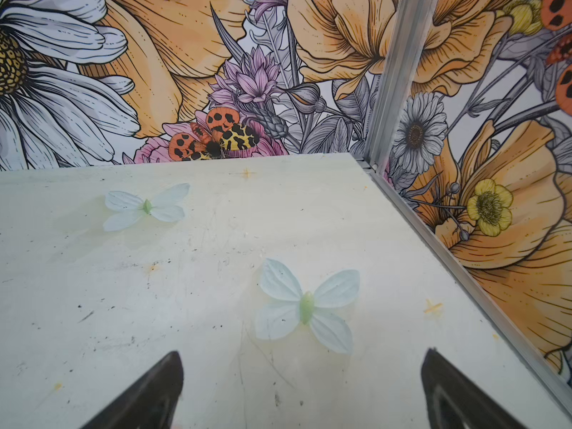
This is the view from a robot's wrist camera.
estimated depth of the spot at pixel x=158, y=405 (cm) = 8
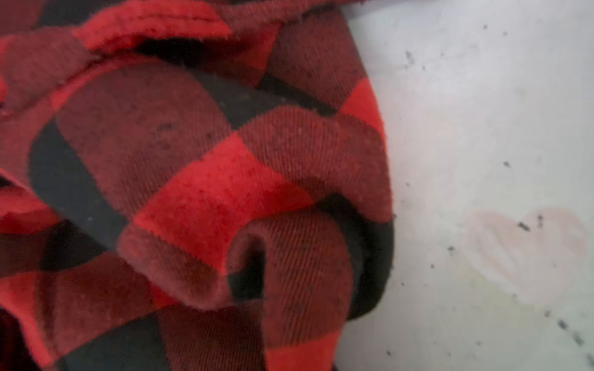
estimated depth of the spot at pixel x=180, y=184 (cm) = 7
